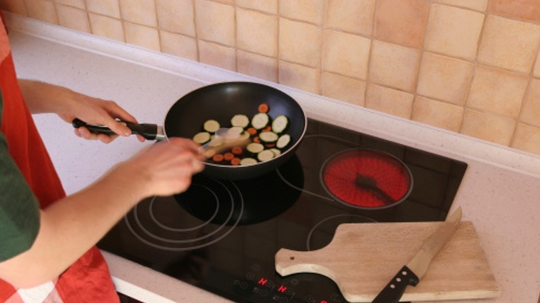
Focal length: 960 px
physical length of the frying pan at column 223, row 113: 0.4m
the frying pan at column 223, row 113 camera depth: 1.9m
